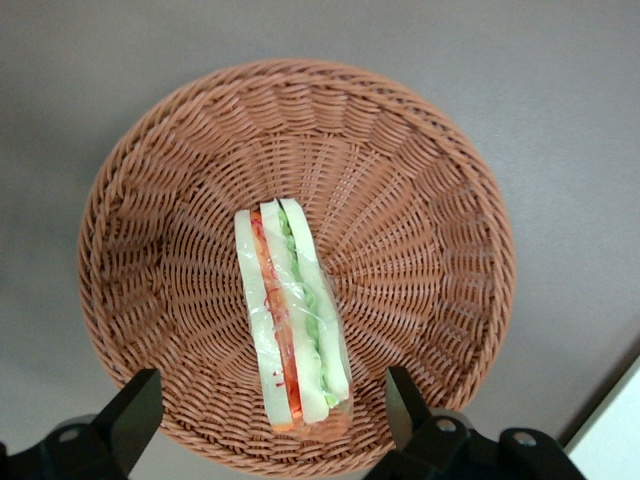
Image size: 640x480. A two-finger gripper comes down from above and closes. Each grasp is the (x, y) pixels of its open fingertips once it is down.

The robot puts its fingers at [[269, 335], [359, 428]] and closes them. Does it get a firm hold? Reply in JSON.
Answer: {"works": false, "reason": "slips"}

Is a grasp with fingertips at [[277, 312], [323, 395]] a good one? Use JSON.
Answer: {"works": false, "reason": "slips"}

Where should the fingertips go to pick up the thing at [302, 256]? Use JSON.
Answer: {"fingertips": [[254, 369], [349, 339]]}

